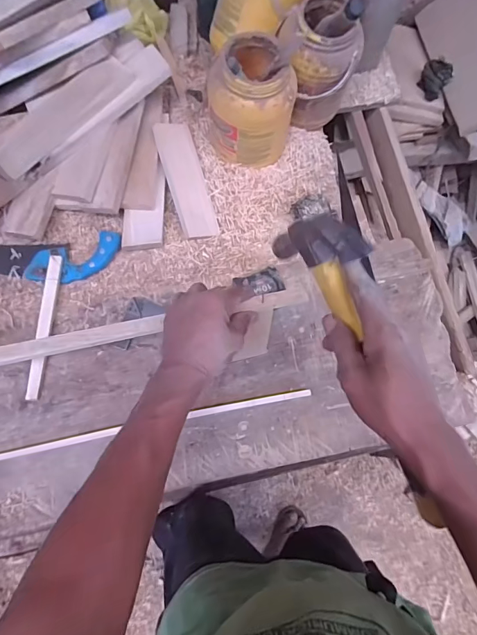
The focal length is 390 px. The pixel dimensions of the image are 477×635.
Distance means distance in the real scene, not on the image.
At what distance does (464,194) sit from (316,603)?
148.4cm

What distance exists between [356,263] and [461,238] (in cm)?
123.7

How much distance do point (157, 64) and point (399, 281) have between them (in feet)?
2.003

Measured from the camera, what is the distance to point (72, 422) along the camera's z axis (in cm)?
67.7

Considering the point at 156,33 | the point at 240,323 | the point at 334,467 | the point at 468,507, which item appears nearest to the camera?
the point at 468,507

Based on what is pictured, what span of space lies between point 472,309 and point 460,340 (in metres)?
0.660

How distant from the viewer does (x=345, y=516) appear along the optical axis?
1332 millimetres

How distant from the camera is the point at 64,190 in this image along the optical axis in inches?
28.05

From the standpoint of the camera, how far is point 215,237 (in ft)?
2.564

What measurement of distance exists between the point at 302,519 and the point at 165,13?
1.450 meters

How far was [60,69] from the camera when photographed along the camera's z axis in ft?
2.319

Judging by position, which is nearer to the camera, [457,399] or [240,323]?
[240,323]

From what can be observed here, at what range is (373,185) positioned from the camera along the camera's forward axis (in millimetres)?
872

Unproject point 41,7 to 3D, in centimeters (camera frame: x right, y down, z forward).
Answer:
(-34.3, -54.4, 67.3)

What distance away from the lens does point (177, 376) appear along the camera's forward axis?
1.280 ft

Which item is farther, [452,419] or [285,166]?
[285,166]

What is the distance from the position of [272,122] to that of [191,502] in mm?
801

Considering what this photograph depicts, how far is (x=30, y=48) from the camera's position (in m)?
0.686

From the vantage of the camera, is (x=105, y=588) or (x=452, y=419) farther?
(x=452, y=419)

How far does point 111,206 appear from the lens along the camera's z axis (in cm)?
70.3

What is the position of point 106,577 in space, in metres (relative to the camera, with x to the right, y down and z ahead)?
(-0.090, 0.177, 0.273)

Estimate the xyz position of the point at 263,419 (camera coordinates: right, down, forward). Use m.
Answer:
(0.043, 0.175, 0.681)

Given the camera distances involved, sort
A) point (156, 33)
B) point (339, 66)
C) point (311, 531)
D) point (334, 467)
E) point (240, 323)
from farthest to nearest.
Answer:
point (334, 467), point (311, 531), point (156, 33), point (339, 66), point (240, 323)
